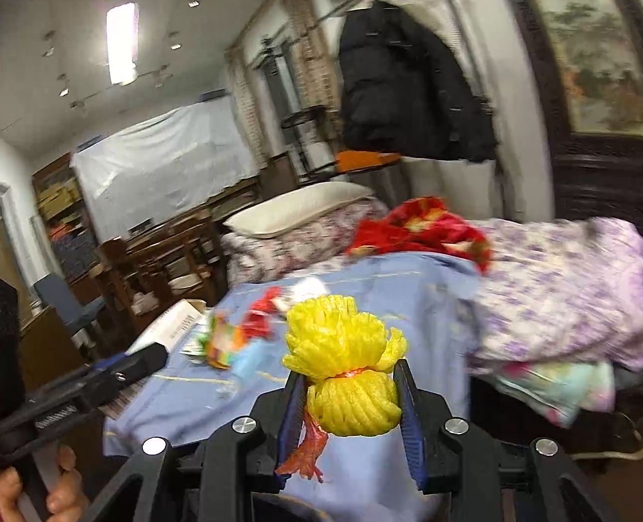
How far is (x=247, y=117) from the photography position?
2974mm

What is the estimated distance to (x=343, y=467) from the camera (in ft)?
0.725

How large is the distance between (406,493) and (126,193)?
3529mm

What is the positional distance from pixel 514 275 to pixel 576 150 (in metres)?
0.608

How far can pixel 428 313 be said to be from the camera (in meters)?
0.472

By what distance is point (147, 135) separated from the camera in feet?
9.339

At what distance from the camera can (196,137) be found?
315.1 cm

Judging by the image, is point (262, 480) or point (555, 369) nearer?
point (262, 480)

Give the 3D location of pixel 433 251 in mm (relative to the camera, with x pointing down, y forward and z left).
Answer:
(-34, 884, -338)

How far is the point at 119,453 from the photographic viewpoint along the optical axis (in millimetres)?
353

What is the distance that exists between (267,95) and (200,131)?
897 mm

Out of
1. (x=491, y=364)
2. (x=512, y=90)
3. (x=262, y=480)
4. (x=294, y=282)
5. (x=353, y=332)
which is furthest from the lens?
(x=512, y=90)

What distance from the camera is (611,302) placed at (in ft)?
1.087

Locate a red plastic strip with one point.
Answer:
(309, 451)

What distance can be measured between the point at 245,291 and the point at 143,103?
3.645 m

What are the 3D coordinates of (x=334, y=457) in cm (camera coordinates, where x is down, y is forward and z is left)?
(17.5, 23.4, -0.8)

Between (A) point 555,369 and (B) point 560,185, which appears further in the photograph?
(B) point 560,185

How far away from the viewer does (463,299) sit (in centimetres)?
52.2
